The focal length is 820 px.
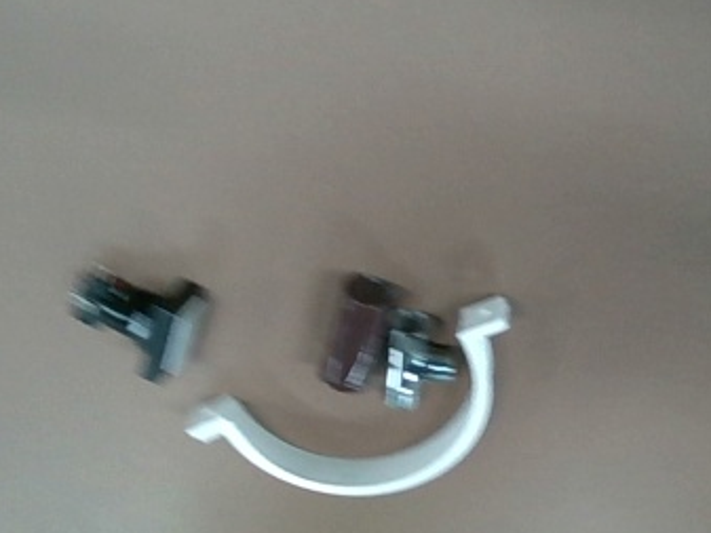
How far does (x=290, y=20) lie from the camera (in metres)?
0.39

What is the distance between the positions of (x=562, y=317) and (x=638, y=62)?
0.15 m

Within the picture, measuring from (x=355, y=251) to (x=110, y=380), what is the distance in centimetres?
17.2

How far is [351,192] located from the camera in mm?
426

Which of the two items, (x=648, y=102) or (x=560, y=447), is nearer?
(x=648, y=102)

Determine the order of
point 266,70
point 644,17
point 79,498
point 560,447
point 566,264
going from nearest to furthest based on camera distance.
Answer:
point 644,17 → point 266,70 → point 566,264 → point 560,447 → point 79,498

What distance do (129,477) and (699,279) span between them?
370 mm

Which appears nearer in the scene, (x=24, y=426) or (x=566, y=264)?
(x=566, y=264)

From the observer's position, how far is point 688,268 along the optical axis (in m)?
0.43

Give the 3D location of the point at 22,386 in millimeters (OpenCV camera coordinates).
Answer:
(-195, 72, 509)

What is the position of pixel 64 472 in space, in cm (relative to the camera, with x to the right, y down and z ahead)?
(-18.3, 13.2, 54.1)

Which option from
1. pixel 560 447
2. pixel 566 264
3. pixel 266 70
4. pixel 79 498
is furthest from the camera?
pixel 79 498

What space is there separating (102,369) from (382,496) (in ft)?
0.62

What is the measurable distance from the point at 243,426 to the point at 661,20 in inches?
12.65

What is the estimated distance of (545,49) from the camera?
37.9cm

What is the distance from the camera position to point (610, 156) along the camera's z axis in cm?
40.0

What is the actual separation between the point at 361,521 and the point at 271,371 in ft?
0.43

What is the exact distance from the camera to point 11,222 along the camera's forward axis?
0.46 m

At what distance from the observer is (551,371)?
1.533 ft

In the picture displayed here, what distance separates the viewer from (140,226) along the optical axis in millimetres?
449

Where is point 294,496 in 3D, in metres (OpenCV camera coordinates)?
(-0.039, 0.149, 0.534)

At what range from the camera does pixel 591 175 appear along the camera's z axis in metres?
0.41

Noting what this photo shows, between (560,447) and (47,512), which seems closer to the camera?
(560,447)
